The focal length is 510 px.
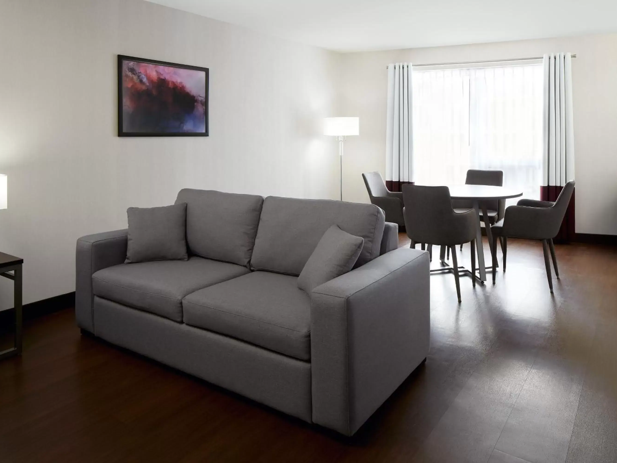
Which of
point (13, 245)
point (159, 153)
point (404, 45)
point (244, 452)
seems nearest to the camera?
point (244, 452)

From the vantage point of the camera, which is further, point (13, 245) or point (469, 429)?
point (13, 245)

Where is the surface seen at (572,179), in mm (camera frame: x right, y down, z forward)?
(3232, -638, 6149)

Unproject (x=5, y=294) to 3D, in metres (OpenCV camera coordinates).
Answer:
(-2.14, 0.45, 3.63)

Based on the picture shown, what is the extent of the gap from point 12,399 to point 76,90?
238 centimetres

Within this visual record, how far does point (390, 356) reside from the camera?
2404 millimetres

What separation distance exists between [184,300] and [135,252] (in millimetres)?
814

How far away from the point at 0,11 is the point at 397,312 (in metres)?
3.24

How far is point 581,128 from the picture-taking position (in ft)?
20.2

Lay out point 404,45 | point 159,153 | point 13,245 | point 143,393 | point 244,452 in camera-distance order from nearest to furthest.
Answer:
point 244,452, point 143,393, point 13,245, point 159,153, point 404,45

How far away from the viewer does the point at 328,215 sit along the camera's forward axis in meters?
2.92

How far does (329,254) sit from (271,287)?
0.41 m

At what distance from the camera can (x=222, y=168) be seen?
17.7 feet

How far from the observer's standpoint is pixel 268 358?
2348mm

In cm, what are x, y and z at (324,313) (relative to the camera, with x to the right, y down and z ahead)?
(7, 34, 211)

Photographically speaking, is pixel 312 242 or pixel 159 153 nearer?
pixel 312 242

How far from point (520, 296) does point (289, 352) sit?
258cm

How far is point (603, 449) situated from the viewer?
2024 mm

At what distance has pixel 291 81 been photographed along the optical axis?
6.38 meters

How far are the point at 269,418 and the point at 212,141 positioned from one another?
349 centimetres

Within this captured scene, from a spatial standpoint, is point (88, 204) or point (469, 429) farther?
point (88, 204)

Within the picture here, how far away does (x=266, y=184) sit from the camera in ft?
20.0

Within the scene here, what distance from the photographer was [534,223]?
4212 mm
